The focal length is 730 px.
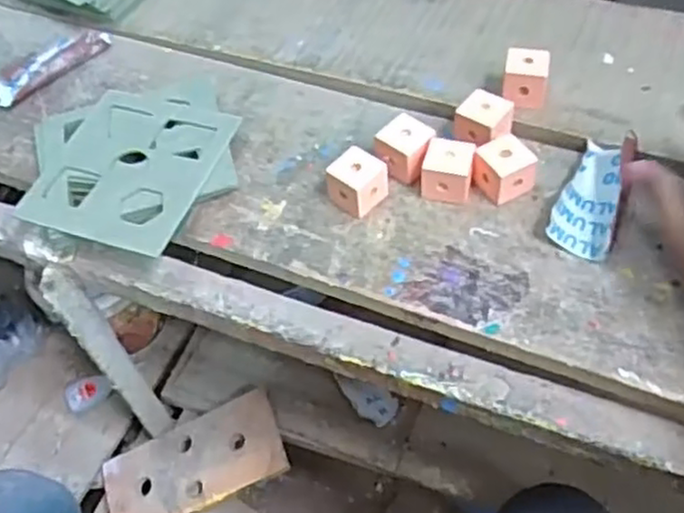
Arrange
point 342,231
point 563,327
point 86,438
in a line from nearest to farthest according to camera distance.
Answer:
point 563,327 → point 342,231 → point 86,438

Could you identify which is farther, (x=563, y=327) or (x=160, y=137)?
(x=160, y=137)

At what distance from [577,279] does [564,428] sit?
9.5 cm

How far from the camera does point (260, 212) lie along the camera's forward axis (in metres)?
0.525

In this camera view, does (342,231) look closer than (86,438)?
Yes

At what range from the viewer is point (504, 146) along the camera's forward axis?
0.499 metres

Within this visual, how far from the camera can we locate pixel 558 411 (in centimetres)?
44.2

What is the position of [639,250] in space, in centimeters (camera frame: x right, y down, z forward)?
(19.3, -0.4, 47.3)

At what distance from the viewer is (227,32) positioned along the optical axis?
2.117 ft

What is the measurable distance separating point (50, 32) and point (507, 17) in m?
0.413

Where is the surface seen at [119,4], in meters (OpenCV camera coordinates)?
(-0.203, -0.229, 0.662)

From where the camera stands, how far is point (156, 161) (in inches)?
21.25

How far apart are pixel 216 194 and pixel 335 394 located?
0.310m

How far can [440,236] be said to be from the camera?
497mm

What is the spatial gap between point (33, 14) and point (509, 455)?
0.622 metres

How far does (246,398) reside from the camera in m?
0.771

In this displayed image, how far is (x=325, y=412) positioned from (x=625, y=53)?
1.453 feet

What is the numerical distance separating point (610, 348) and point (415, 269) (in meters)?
0.130

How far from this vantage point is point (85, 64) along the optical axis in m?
0.637

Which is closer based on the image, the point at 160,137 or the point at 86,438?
the point at 160,137

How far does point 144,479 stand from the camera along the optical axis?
0.752 metres

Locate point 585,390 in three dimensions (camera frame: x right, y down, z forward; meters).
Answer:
(0.147, 0.081, 0.440)

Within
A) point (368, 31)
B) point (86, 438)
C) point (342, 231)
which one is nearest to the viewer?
point (342, 231)
